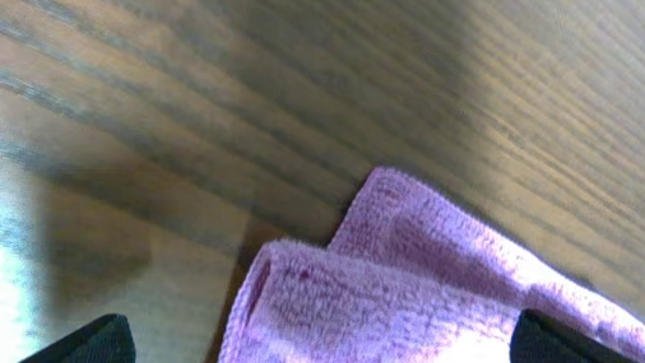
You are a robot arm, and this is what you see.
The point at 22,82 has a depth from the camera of 100 millimetres.
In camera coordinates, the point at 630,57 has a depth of 205 millimetres.
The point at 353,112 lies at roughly 141 millimetres from the camera.
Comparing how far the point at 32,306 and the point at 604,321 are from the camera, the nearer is the point at 32,306.
